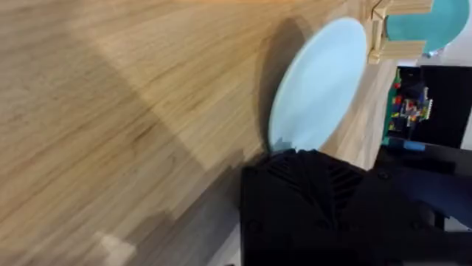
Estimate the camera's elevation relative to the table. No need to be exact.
roughly 9 cm

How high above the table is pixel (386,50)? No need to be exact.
roughly 2 cm

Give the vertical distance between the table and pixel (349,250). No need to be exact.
roughly 7 cm

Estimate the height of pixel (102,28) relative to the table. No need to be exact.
roughly 0 cm

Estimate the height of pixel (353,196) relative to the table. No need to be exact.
roughly 7 cm

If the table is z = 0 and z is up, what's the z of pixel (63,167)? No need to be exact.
roughly 0 cm

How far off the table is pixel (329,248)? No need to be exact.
roughly 7 cm

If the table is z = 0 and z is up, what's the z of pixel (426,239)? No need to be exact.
roughly 9 cm

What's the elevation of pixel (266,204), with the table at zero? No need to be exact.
roughly 4 cm

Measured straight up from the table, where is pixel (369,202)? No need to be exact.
roughly 7 cm

